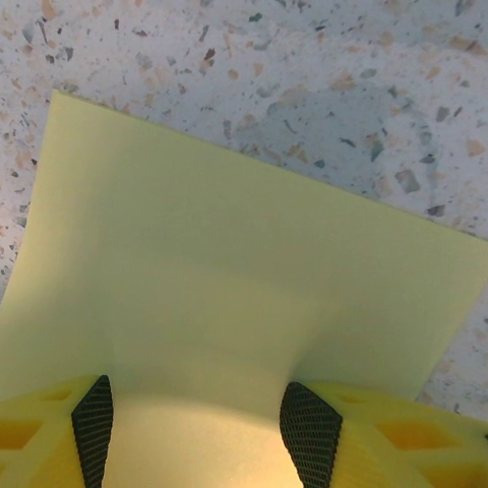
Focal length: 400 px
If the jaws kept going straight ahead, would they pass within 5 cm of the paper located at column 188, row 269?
Yes.
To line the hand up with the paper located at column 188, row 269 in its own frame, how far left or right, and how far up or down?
0.3 cm to the left; 2.9 cm up.
